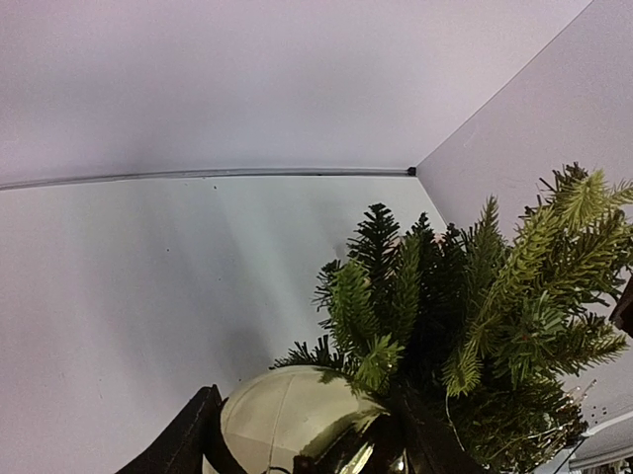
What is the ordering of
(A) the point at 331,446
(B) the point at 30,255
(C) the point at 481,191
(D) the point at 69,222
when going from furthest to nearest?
(C) the point at 481,191 > (D) the point at 69,222 > (B) the point at 30,255 > (A) the point at 331,446

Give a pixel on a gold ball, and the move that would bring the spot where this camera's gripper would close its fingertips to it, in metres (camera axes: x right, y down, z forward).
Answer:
[282, 416], offset (-0.006, -0.008, -0.020)

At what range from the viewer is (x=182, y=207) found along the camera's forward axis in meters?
0.47

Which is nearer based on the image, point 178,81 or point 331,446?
point 331,446

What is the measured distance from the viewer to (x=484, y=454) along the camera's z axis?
114mm

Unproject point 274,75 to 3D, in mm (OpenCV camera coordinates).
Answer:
(-45, -215, 430)

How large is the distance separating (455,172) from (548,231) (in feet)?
2.81

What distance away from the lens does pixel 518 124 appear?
703mm

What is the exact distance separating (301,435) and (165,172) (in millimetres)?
505

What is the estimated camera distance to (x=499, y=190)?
776 mm

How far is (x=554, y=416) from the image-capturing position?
0.12 metres

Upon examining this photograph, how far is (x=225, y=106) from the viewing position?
442mm

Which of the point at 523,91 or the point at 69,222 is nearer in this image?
the point at 69,222

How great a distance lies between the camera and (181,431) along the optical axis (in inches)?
2.58

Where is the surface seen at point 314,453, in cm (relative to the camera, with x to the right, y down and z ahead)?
(0.2, 5.2, 6.7)

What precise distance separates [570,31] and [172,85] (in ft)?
2.85

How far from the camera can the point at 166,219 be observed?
0.44 m

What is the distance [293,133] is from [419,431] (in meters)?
0.55
